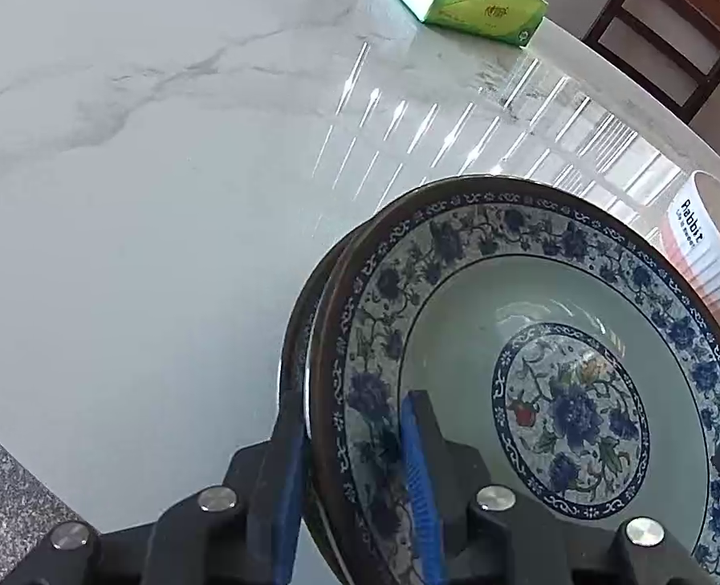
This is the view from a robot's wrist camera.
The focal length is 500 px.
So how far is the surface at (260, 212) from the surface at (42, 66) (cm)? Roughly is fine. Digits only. 16
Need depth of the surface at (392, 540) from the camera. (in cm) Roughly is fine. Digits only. 11
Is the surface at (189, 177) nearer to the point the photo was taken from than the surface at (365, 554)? No
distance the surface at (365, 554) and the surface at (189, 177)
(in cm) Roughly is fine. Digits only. 17
